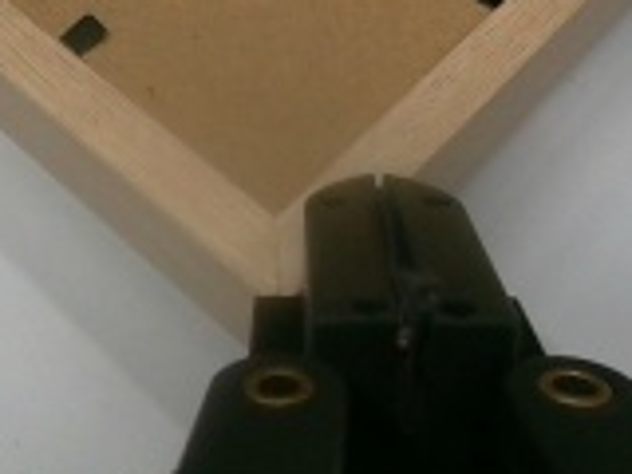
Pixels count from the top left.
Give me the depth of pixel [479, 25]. 127 mm
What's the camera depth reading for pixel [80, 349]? 129 mm
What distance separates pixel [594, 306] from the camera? 136 mm
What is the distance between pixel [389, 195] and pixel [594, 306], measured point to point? 60 mm
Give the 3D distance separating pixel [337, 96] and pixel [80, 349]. 54 mm
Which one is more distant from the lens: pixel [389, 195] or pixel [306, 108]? Pixel [306, 108]
